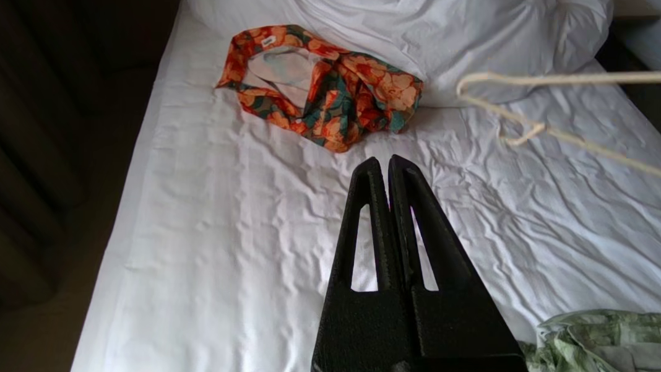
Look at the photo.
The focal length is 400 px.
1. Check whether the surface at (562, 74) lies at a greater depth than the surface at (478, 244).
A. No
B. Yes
B
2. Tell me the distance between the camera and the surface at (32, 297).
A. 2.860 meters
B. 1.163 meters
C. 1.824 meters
B
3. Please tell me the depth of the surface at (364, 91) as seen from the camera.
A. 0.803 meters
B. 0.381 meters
A
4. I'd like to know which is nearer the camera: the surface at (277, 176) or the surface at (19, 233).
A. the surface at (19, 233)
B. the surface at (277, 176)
B
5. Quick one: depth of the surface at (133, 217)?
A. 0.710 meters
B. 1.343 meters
A
